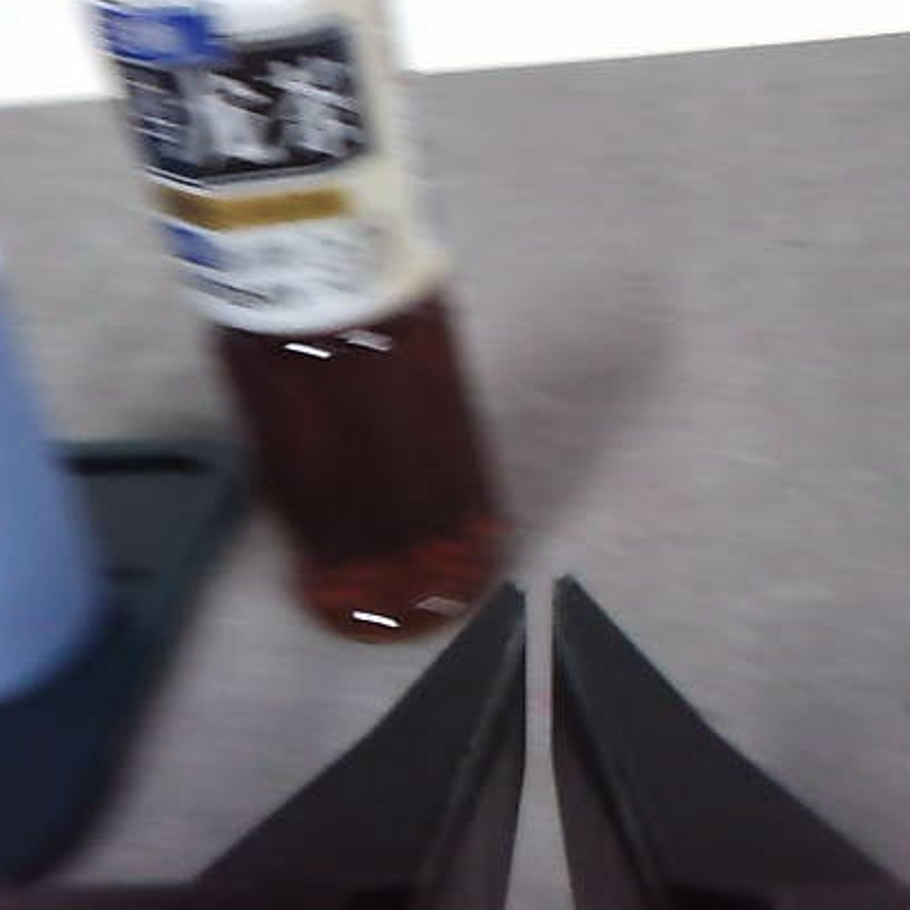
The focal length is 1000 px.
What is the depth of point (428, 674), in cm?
9.7
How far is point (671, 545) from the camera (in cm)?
29.2
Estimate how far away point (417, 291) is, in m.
0.227
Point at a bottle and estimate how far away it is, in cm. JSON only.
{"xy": [238, 7], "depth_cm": 18.4}
